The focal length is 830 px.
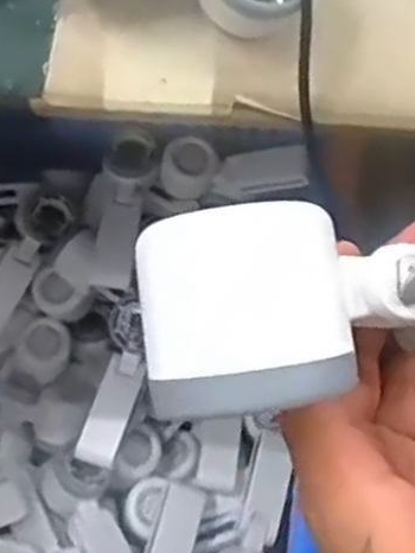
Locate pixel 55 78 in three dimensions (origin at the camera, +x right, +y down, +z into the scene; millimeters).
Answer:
(-73, -95, 392)

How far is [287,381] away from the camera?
0.710 feet

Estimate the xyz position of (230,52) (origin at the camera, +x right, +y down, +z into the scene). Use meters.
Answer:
(0.011, -0.109, 0.396)

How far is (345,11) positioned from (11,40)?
0.550 feet

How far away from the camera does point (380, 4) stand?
404 millimetres

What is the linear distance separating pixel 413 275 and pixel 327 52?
0.630 feet

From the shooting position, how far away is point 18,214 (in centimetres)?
90.0

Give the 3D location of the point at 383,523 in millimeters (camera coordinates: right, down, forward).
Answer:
(49, 67, 242)

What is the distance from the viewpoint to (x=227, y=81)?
39.3 centimetres

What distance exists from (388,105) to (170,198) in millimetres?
485

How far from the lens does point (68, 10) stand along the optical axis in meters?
0.401

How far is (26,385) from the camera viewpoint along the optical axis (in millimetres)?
876

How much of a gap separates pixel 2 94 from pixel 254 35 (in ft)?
0.412

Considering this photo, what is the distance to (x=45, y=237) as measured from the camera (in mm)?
868

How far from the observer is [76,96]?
1.285 ft

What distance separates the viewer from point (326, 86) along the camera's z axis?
0.391 m
